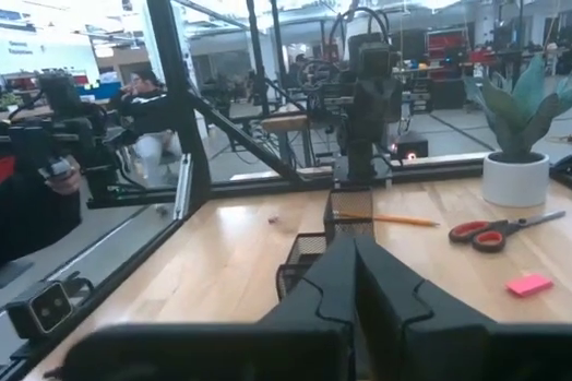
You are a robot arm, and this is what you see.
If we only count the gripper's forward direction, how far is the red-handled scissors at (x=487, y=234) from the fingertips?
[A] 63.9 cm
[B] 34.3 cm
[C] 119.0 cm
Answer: [B] 34.3 cm
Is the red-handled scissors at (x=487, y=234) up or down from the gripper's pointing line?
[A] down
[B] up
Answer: [A] down
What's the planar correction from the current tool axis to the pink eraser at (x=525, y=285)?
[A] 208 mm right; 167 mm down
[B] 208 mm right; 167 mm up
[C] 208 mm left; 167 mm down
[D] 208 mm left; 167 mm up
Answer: [A] 208 mm right; 167 mm down
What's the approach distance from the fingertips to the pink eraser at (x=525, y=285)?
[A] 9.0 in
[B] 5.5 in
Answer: [A] 9.0 in
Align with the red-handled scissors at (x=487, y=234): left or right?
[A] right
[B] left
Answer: [A] right
